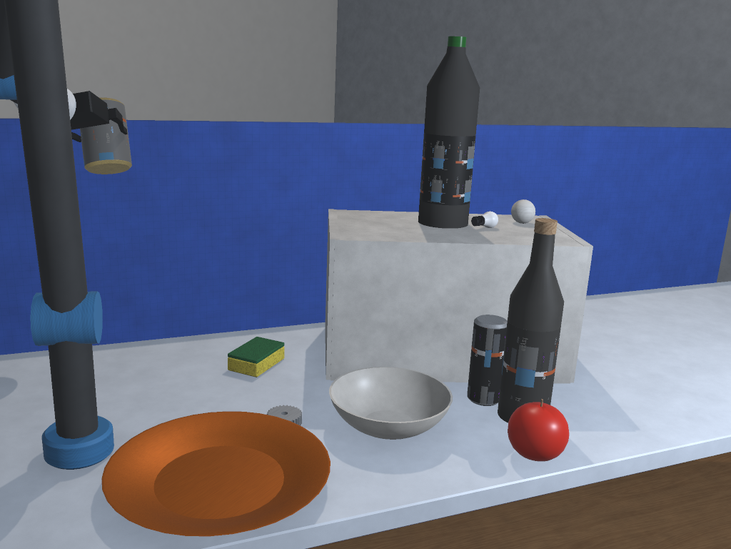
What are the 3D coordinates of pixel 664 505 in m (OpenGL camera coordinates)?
(0.822, -0.634, -1.888)

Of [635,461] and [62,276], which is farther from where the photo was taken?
[635,461]

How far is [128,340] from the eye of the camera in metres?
1.350

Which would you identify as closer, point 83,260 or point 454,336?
point 83,260

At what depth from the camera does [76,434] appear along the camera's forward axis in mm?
856

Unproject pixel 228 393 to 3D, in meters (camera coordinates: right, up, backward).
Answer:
(-0.214, -0.185, -1.068)

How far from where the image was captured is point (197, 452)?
0.895 meters

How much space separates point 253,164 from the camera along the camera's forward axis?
4.411 feet

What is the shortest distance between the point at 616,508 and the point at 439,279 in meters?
1.147

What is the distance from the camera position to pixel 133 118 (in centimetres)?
394.9

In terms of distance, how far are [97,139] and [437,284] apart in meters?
0.593

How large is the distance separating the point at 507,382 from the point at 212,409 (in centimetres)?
43.7

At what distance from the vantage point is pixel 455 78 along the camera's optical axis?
1109 mm

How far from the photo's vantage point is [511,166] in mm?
1571

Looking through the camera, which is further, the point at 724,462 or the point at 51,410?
the point at 724,462

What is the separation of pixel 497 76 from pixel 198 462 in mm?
3709

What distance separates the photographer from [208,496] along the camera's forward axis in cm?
80.6
